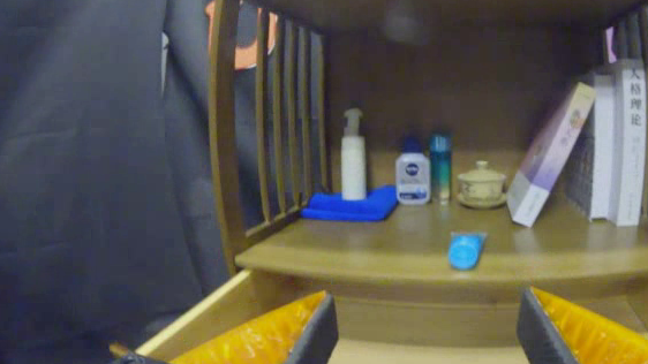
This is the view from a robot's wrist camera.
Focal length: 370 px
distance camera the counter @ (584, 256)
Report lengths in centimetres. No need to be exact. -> 33cm
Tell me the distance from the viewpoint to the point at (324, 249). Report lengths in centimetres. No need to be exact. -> 47cm
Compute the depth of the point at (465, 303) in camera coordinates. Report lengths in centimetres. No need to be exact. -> 46cm
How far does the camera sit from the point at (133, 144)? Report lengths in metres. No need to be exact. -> 1.09m
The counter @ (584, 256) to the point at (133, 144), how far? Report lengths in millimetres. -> 1217mm
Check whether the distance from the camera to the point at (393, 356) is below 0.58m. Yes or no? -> yes
